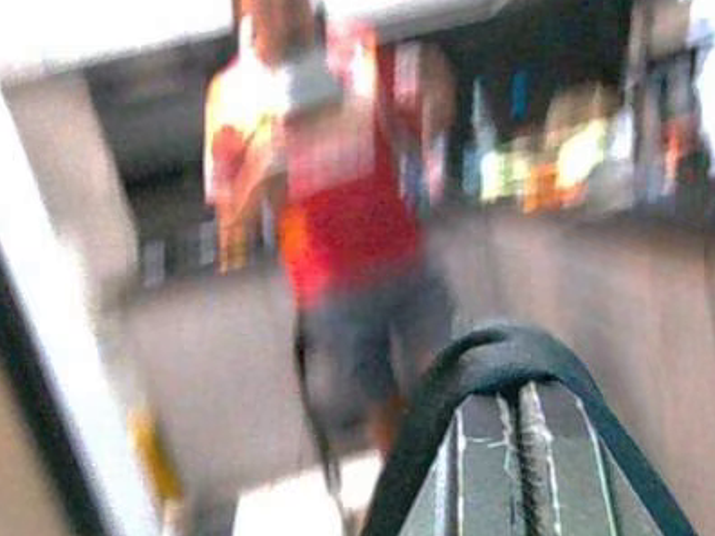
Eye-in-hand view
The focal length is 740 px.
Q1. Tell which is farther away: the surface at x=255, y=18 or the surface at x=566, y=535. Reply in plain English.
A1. Between the surface at x=255, y=18 and the surface at x=566, y=535, the more distant from the lens is the surface at x=255, y=18.

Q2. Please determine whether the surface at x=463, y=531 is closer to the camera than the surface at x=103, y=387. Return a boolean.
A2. true

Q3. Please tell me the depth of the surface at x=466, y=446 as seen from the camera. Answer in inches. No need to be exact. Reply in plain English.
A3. From where the picture was taken, the surface at x=466, y=446 is about 3 inches away.

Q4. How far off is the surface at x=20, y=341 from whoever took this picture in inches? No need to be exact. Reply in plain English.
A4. In this image, the depth of the surface at x=20, y=341 is roughly 39 inches.

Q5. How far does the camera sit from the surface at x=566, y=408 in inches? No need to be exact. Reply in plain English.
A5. Measured from the camera, the surface at x=566, y=408 is 3 inches away.

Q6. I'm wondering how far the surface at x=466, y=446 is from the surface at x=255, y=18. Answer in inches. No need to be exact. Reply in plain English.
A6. The estimated distance from the surface at x=466, y=446 to the surface at x=255, y=18 is 61 inches.

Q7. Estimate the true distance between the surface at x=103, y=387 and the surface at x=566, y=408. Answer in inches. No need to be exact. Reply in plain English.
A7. Going straight from the surface at x=103, y=387 to the surface at x=566, y=408 covers 47 inches.

